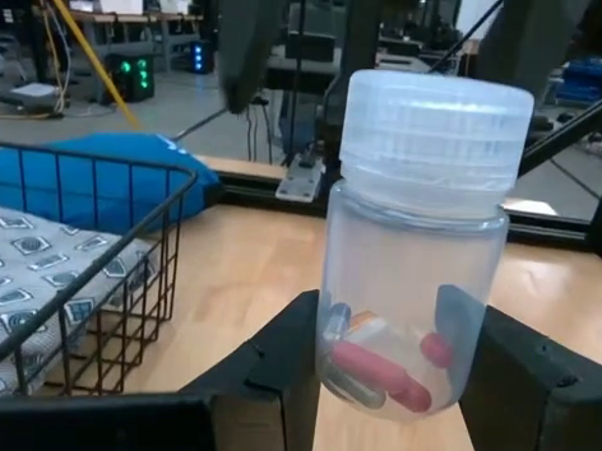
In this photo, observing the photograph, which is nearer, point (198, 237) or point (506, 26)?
point (506, 26)

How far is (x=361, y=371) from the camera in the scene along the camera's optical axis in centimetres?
7.6

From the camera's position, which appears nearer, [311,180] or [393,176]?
[393,176]

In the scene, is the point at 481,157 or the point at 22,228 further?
the point at 22,228

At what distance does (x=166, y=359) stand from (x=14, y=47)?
4.433m

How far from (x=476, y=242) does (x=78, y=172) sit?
0.365 metres

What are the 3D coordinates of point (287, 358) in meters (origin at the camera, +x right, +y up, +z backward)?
(-0.002, -0.022, -0.069)

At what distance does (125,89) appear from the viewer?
4.201 metres

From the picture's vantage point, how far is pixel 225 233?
0.493 m

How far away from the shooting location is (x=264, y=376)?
6.3 centimetres

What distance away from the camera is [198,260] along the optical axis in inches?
17.27

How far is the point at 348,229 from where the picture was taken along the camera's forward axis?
0.073m

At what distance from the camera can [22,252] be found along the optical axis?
0.994ft

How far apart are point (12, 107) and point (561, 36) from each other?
173.95 inches

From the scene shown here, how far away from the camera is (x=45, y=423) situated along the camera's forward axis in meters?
0.037

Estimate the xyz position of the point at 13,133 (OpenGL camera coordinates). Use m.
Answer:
(-2.007, 0.648, -3.107)

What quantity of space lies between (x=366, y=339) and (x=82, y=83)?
4.676 metres

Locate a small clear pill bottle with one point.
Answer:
[415, 240]
